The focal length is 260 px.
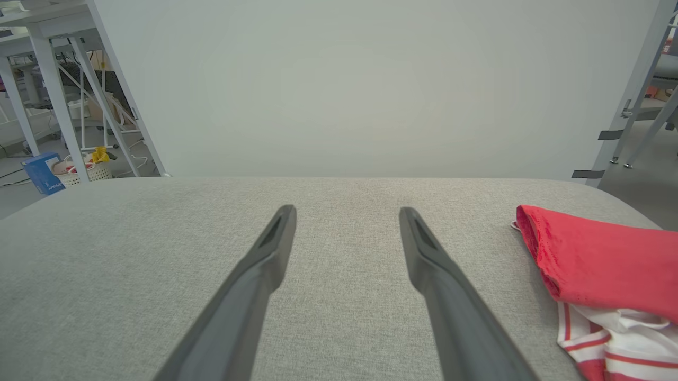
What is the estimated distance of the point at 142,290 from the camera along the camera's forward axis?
262mm

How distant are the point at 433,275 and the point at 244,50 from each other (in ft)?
2.179

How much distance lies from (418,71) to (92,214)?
0.645 metres

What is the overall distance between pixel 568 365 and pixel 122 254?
1.472ft

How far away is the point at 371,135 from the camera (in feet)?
2.062

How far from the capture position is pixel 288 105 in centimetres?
63.6

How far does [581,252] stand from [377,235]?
0.191 metres

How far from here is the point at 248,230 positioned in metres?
0.333

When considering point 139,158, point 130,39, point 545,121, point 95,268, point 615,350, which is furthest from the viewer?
point 139,158

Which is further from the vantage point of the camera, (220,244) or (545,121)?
(545,121)

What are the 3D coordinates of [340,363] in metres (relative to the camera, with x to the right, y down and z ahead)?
(0.002, 0.129, 0.191)

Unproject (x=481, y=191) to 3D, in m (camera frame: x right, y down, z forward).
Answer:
(0.220, 0.005, 0.395)

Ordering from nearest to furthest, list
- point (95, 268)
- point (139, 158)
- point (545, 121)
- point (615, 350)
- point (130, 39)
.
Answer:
1. point (615, 350)
2. point (95, 268)
3. point (545, 121)
4. point (130, 39)
5. point (139, 158)

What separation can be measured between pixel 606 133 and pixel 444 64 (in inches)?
14.65

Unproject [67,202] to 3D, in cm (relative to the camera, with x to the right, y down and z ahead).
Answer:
(-49.8, 2.7, 46.1)

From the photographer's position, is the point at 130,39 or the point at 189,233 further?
the point at 130,39

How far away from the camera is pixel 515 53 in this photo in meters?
0.485

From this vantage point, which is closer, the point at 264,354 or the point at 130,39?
the point at 264,354

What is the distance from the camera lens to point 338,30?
0.531 metres

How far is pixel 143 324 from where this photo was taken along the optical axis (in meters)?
0.229

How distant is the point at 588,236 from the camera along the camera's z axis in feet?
0.803

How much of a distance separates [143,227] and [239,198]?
133 mm

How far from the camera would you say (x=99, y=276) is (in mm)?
282
